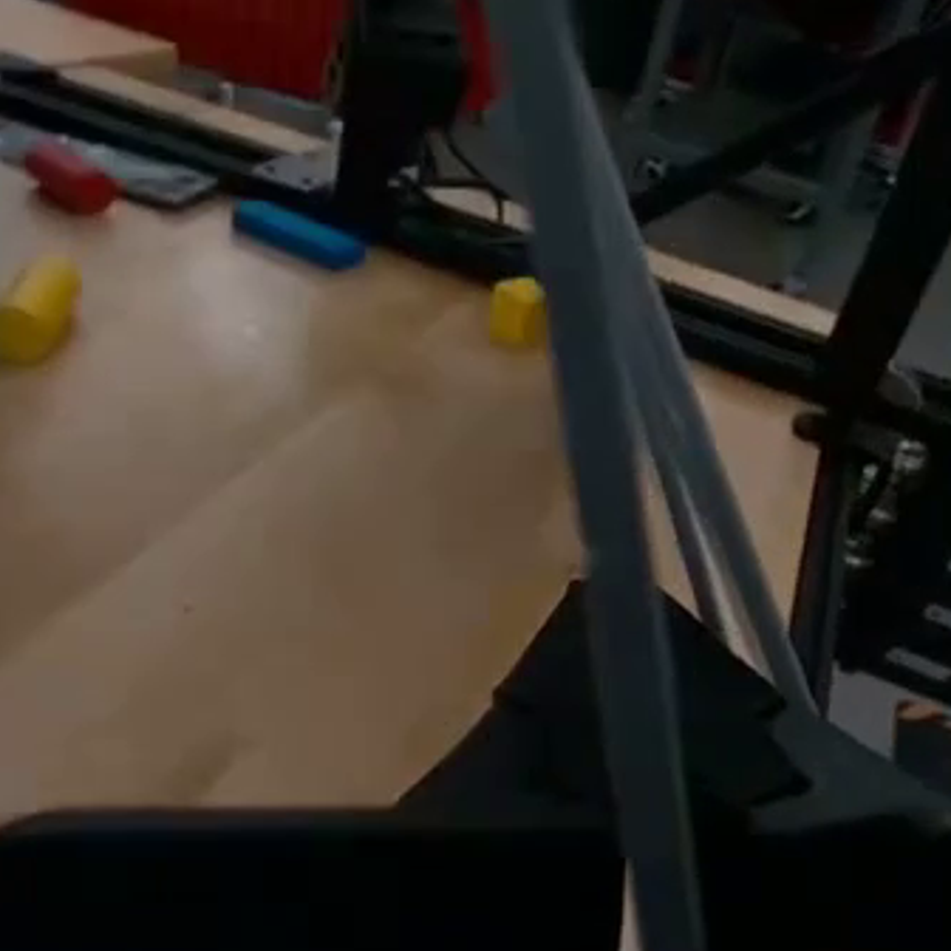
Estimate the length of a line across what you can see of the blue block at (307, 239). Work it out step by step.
Physical size ~ 9.4 cm
Edge pixels: (235, 209), (360, 261)
Apparent size = sqrt((360 - 235)**2 + (261 - 209)**2) = 135 px
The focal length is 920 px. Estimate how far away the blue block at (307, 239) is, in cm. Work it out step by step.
Distance = focal length * physical size / apparent size = 920 * 9.4 / 135 = 64.1 cm
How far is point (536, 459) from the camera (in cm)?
47.3
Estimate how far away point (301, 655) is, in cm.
33.3
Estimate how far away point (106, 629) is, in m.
0.322
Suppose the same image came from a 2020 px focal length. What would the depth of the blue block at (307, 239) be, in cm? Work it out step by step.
Distance = focal length * physical size / apparent size = 2020 * 9.4 / 135 = 140.7 cm
